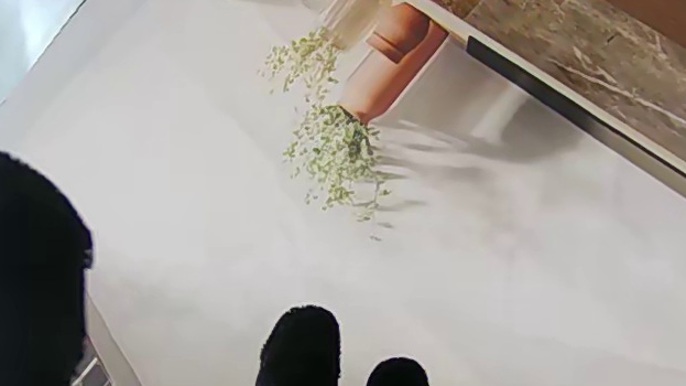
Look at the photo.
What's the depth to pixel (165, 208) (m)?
Maybe 0.967 m.
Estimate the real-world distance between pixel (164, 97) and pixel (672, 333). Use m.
0.859 m
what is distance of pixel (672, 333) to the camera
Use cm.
About 56.7 cm.
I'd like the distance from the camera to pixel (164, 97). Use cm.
Estimated at 107.4 cm.
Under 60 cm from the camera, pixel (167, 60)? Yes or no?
no
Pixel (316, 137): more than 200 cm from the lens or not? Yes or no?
no
